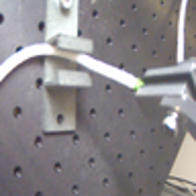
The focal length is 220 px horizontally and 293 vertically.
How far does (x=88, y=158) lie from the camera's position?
19.8 centimetres

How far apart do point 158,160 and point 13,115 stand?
0.183 metres

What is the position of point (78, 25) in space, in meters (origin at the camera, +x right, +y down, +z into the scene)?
(-0.018, -0.049, 0.190)

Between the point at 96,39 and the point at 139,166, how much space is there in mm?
119

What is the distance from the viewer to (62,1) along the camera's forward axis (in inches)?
6.69

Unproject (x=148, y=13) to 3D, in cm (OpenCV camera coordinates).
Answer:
(6.0, -7.7, 24.7)

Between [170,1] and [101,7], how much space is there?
12.7 centimetres

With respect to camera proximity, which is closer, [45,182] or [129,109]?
[45,182]

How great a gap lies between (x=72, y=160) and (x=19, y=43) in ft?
0.289

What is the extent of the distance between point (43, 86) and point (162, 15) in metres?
0.176

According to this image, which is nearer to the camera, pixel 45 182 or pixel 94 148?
pixel 45 182

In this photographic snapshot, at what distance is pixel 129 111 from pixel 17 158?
12.3 cm

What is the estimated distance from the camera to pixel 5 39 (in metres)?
0.151

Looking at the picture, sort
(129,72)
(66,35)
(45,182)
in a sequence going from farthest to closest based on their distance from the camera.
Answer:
1. (129,72)
2. (45,182)
3. (66,35)

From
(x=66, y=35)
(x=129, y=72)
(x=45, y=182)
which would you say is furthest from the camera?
(x=129, y=72)

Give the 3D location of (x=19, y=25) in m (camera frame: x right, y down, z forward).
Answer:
(-0.062, -0.043, 0.157)

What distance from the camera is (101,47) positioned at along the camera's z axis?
206mm

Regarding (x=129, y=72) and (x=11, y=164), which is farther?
(x=129, y=72)

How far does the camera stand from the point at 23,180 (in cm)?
16.0

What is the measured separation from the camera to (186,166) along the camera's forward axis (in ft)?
4.136

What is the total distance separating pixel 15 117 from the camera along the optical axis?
16.1 cm

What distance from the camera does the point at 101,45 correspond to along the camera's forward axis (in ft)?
0.675

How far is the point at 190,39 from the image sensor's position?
0.311 meters
